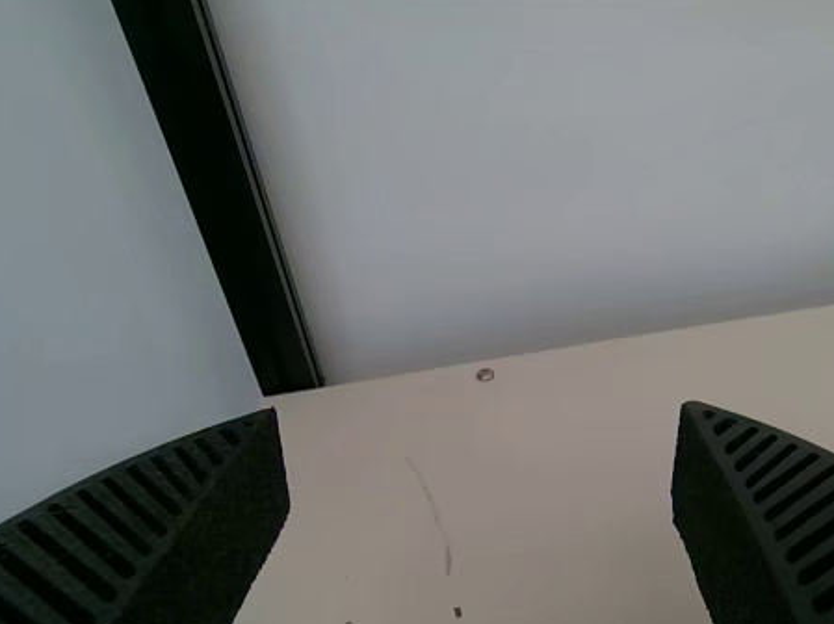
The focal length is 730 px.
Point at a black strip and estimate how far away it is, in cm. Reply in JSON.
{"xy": [166, 23], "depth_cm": 39.9}
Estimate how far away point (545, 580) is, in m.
0.398
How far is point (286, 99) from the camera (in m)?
0.463
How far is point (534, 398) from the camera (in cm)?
51.7
